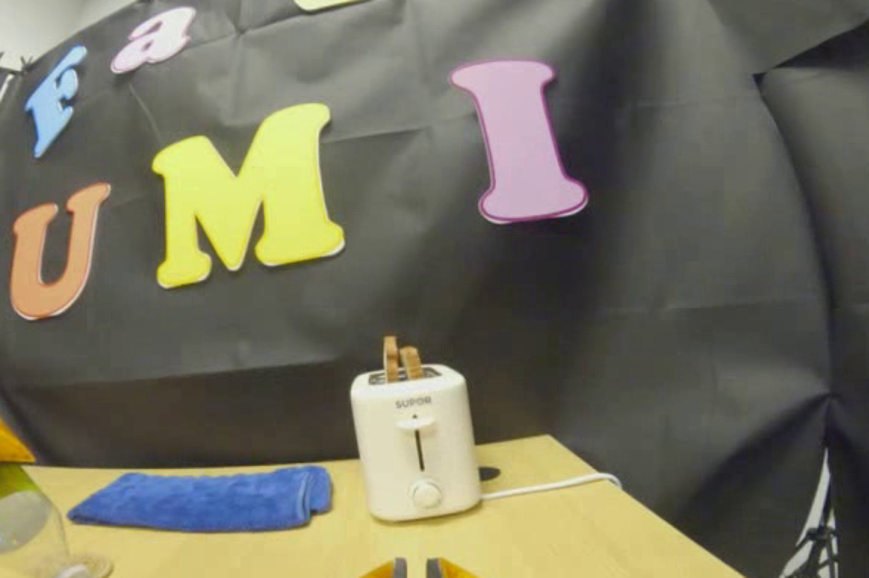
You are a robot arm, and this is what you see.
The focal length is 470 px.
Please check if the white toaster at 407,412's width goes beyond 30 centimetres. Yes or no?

no

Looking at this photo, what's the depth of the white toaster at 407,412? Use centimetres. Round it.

47 centimetres

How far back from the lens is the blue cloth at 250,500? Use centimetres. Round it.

53 centimetres

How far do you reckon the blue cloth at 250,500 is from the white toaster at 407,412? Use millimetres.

250 millimetres

